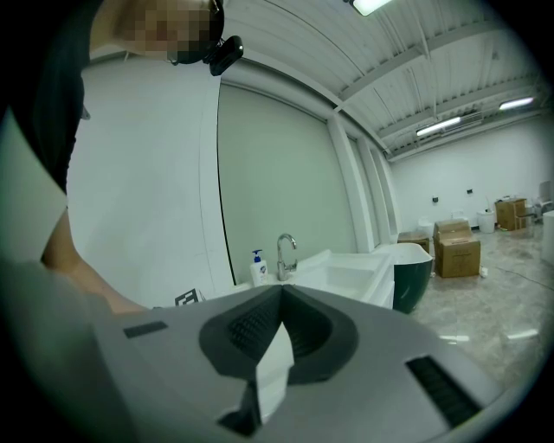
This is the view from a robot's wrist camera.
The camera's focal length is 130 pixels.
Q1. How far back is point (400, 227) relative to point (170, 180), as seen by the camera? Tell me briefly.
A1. Point (400, 227) sits 93.9 inches further back.

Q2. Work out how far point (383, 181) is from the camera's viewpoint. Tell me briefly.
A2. About 105.4 inches.

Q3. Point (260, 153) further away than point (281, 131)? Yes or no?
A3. no

